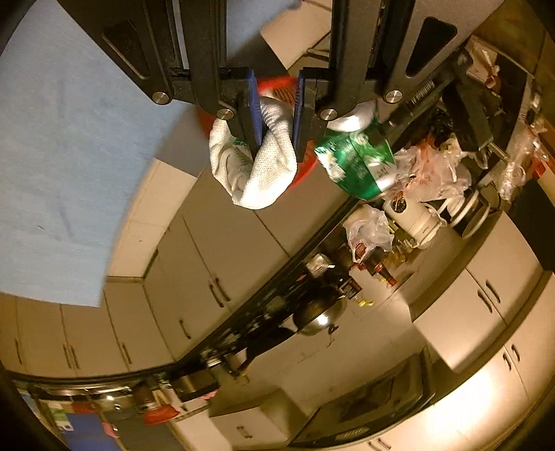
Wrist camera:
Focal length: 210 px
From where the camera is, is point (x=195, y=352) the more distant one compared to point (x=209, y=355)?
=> No.
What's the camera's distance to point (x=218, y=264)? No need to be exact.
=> 95 cm.
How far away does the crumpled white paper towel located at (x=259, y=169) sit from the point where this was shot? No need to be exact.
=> 11 cm.
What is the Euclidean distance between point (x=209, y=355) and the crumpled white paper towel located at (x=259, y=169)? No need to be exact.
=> 149 cm.
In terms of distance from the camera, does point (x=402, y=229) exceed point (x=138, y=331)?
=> No.
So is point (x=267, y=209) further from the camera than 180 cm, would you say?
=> No.
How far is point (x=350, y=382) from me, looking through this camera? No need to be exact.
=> 96 cm.
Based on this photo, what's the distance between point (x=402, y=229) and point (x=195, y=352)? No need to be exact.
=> 125 cm.
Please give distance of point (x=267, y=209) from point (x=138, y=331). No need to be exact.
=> 120 cm.
